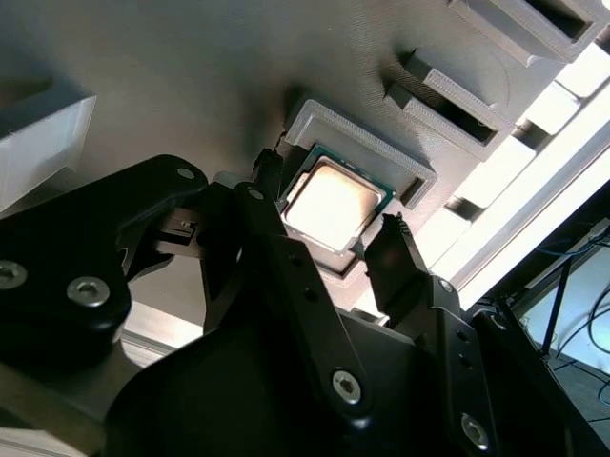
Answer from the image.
Input: What's the depth to the surface at (101, 20)?
A. 6.1 cm
B. 25.8 cm
C. 53.1 cm
D. 12.5 cm
Output: D. 12.5 cm
Input: Which one is farther, camera-wise: the surface at (204, 248) or the surface at (73, 277)?
A. the surface at (73, 277)
B. the surface at (204, 248)
Output: B. the surface at (204, 248)
Input: How far does the camera sit from the surface at (367, 262)?
A. 8.3 cm
B. 4.5 cm
C. 15.3 cm
Output: C. 15.3 cm
Input: Of the two, the surface at (437, 28) and the surface at (451, 170), which is closest to the camera?
A. the surface at (451, 170)
B. the surface at (437, 28)
Output: B. the surface at (437, 28)
Input: depth from camera for the surface at (192, 96)
A. 30.4 cm
B. 13.8 cm
Output: B. 13.8 cm
Input: Compute the norm of the vector from the surface at (204, 248) to the surface at (367, 262).
A. 4.2 cm
B. 6.9 cm
Output: B. 6.9 cm
